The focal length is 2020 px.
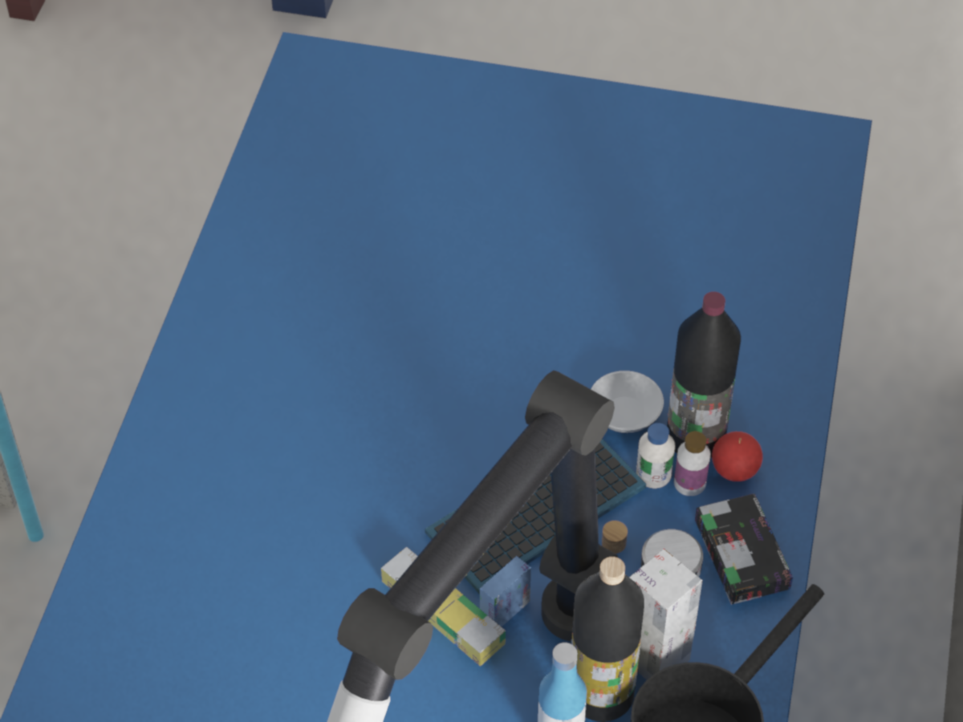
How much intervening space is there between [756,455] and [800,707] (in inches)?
27.03

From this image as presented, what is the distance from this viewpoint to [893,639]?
3.479 m

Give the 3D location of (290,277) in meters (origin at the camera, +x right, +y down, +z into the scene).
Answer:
(-0.300, -0.131, 3.181)

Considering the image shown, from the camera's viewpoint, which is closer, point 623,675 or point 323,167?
point 623,675

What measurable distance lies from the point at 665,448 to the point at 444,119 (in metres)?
0.815

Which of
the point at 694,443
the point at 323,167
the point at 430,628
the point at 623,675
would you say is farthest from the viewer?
the point at 323,167

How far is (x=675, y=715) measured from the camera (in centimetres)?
269.6

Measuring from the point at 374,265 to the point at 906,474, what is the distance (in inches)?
44.35

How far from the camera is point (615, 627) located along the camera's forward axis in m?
2.511

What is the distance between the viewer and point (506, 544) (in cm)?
285.0

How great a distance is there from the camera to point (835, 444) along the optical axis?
3.737 metres

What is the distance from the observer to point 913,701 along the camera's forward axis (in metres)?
3.405

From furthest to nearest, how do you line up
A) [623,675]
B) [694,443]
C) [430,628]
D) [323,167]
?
[323,167], [694,443], [623,675], [430,628]

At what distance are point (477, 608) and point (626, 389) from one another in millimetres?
456

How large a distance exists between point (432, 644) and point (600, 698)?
26.0 centimetres

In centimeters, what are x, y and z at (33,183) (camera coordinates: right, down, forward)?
(-92.0, -36.5, 415.5)

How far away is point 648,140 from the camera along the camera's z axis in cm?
336.7

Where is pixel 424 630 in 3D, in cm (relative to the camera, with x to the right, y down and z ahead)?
(-6.3, 29.7, 222.7)

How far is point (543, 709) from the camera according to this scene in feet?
8.433

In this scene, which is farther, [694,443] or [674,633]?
[694,443]

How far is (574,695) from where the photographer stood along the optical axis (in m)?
2.540

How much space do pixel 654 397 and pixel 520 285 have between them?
1.011 ft

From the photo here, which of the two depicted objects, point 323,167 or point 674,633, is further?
point 323,167
